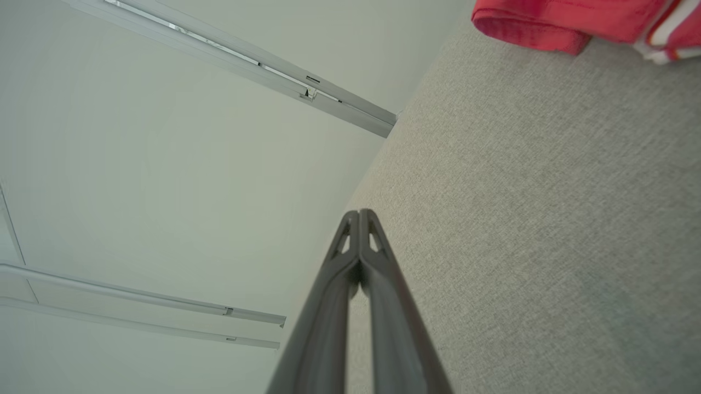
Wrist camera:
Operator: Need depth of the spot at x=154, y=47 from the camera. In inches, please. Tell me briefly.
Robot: The spot at x=154, y=47 lies at roughly 23.9 in from the camera.
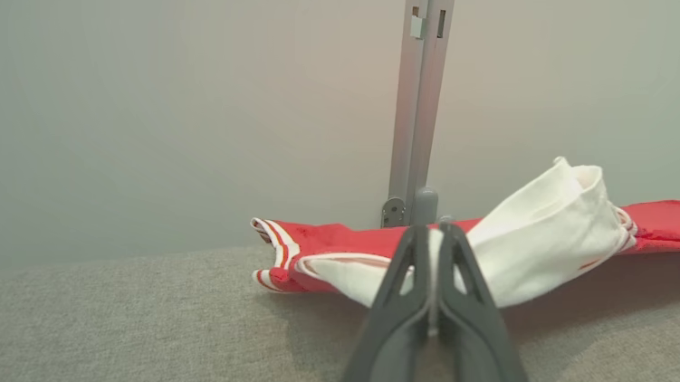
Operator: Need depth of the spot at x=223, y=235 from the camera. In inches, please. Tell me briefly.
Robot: The spot at x=223, y=235 lies at roughly 25.0 in from the camera.
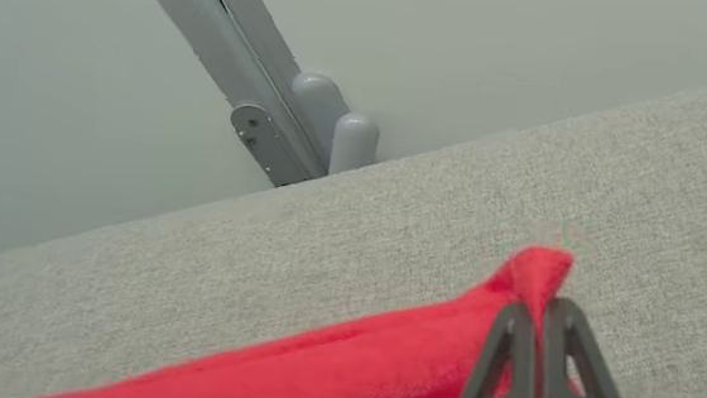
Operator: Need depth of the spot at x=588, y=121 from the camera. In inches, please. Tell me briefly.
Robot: The spot at x=588, y=121 lies at roughly 10.3 in from the camera.
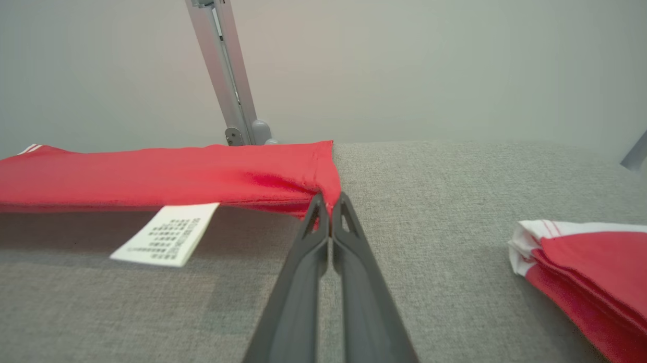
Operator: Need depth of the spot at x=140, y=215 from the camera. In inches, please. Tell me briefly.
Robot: The spot at x=140, y=215 lies at roughly 7.4 in from the camera.
